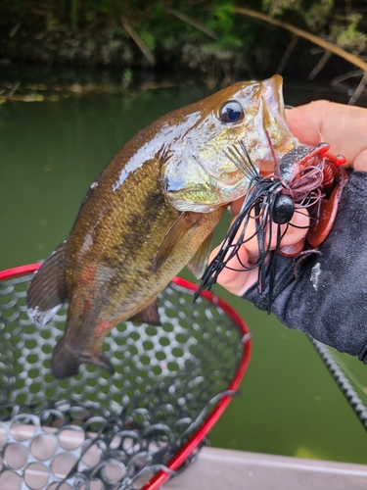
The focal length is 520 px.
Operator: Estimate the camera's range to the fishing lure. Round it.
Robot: Approximately 9 inches.
